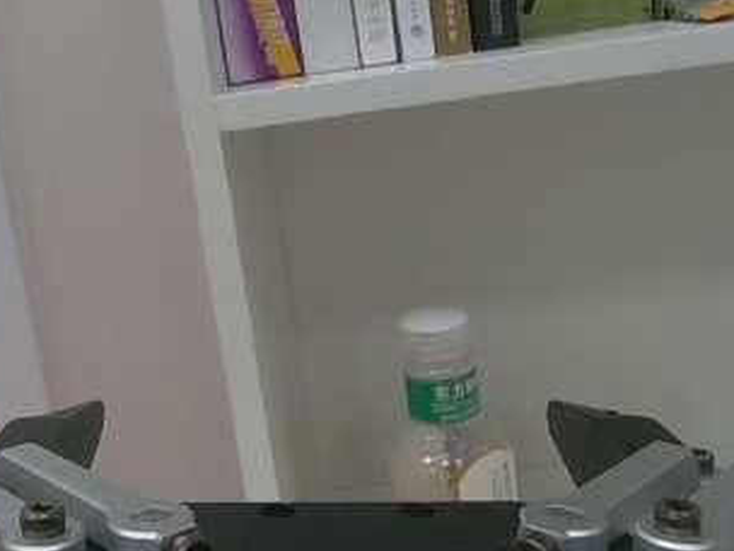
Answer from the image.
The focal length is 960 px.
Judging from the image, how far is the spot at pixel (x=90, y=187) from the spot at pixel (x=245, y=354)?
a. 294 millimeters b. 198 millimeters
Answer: a.
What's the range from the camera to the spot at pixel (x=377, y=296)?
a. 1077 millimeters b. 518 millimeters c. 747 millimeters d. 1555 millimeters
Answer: c.
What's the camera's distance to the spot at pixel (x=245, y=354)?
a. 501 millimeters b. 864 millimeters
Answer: a.
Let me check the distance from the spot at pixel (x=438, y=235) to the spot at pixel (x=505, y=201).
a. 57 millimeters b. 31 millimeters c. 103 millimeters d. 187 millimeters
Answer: a.
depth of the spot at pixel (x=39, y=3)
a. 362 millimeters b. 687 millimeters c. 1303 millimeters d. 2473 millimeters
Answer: b.
